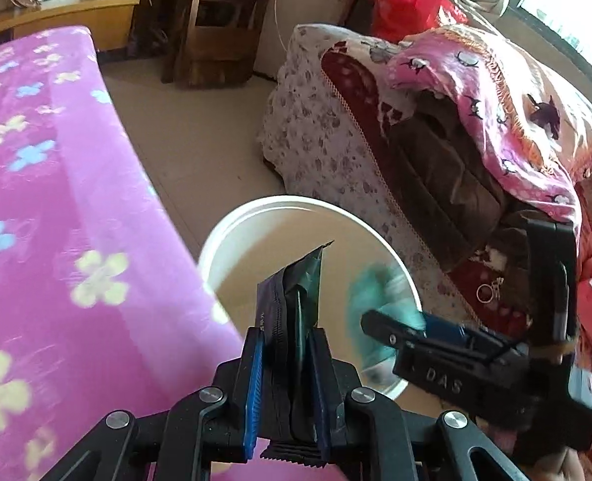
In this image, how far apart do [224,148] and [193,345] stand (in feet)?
3.05

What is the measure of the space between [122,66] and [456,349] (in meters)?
1.65

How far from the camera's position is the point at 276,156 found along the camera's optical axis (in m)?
0.91

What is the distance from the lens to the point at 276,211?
36.9 cm

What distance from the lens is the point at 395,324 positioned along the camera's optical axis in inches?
7.26

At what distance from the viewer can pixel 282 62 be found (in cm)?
134.1

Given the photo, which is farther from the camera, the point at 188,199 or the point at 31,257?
the point at 188,199

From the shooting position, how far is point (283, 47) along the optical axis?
1275 millimetres

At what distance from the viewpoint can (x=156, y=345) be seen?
0.14m

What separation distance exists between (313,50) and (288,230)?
20.12 inches

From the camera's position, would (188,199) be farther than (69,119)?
Yes

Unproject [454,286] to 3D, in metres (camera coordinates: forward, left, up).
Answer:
(0.518, -0.300, -0.082)

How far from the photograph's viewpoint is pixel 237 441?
0.06m

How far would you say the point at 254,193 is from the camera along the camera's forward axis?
89.6 centimetres

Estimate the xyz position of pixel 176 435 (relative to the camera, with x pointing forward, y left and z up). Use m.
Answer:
(0.056, 0.027, -0.044)

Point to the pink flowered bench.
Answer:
[15,219]

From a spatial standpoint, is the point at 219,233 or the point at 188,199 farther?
the point at 188,199

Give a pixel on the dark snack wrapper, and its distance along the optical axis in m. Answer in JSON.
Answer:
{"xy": [293, 299], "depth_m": 0.120}

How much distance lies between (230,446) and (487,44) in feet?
2.45
